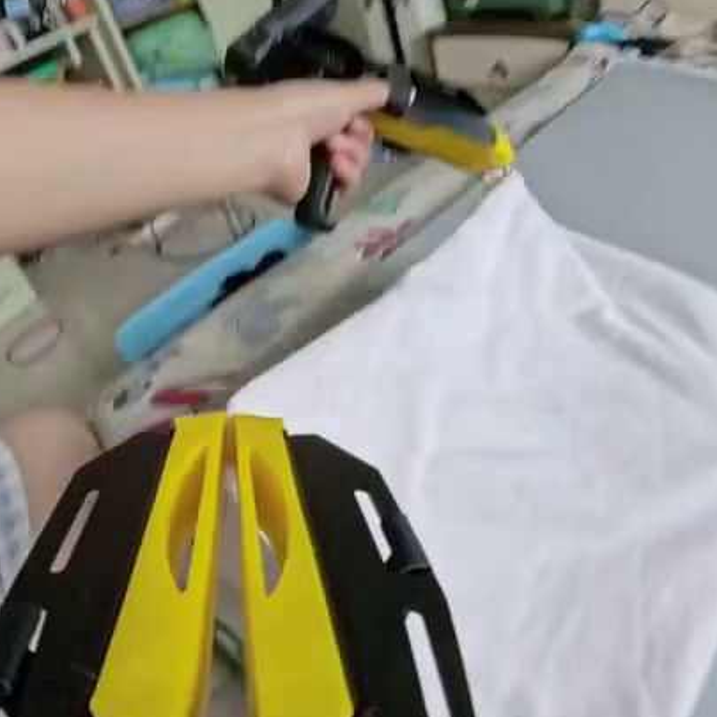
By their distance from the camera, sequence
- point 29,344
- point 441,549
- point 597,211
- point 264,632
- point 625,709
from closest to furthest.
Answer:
1. point 264,632
2. point 625,709
3. point 441,549
4. point 597,211
5. point 29,344

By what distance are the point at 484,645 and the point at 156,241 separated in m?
2.065

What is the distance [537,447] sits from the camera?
0.348m

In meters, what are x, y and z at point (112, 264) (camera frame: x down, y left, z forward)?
(-0.423, 1.012, 1.926)

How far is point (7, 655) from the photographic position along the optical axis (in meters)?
0.051

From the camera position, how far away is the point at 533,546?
299mm

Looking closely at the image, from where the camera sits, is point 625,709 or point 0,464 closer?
point 625,709

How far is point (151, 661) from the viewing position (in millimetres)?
56

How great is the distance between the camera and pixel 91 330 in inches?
62.80

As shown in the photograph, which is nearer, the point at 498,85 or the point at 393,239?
the point at 393,239

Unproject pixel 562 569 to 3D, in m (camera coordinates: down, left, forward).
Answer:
(0.124, -0.132, 0.287)

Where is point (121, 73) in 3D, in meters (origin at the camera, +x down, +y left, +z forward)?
(-1.249, 0.921, 1.802)

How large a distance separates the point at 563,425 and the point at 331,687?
339 millimetres

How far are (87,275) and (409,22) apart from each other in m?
1.723

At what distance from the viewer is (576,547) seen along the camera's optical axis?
295 mm

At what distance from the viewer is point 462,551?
0.302 meters

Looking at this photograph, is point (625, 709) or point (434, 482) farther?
point (434, 482)

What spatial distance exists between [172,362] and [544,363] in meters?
0.358

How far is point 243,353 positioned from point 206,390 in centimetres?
5.9

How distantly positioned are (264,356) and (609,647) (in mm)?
370

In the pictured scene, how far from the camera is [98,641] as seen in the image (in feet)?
0.186

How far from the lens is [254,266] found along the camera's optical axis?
3.929 ft

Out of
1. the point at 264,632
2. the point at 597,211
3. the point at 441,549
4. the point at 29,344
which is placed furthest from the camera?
the point at 29,344
